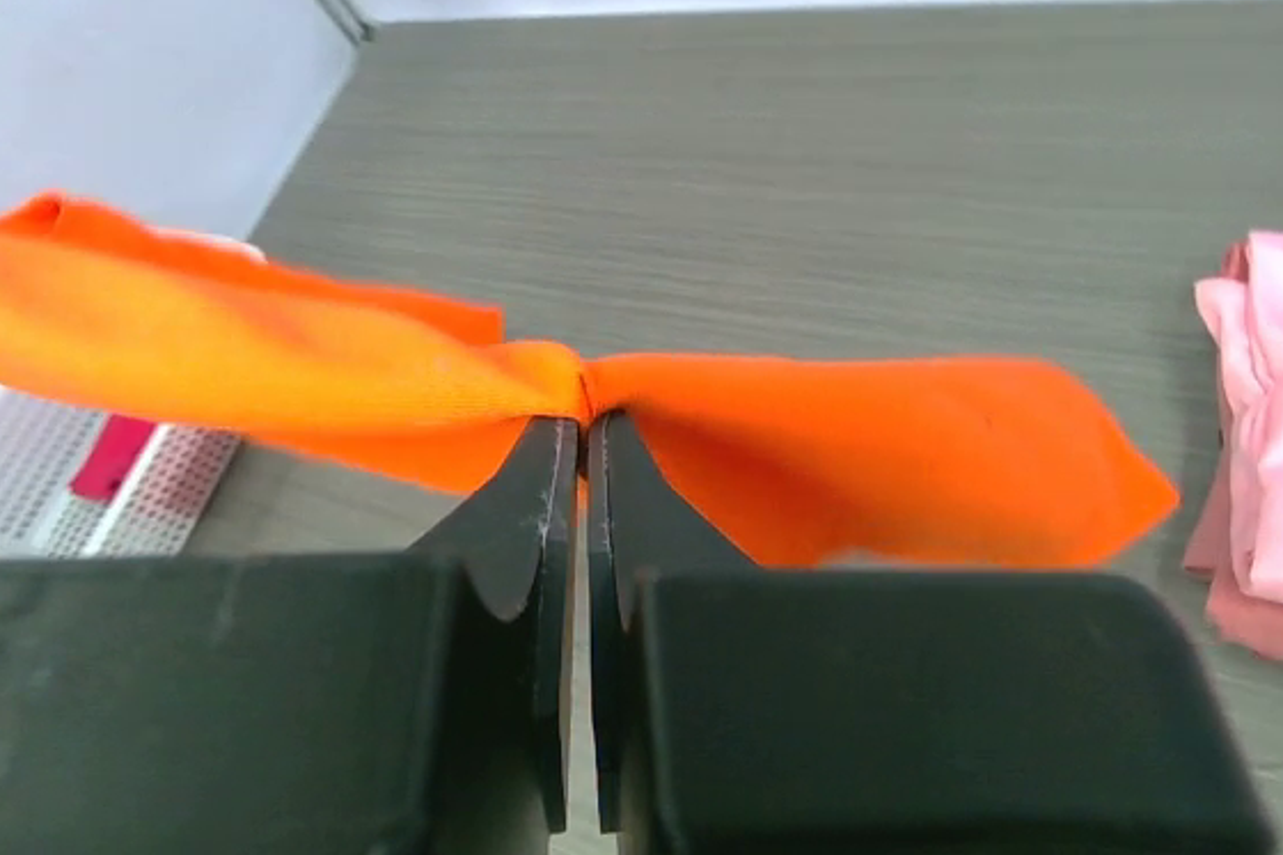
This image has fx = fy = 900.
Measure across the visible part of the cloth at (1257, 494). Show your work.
Real size ≈ 20.9 cm
Edges: (1257, 232), (1257, 652)
Size in pixels = 652 - 232 = 420 px
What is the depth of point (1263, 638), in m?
0.396
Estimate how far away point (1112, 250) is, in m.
0.579
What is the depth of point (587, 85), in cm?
85.7
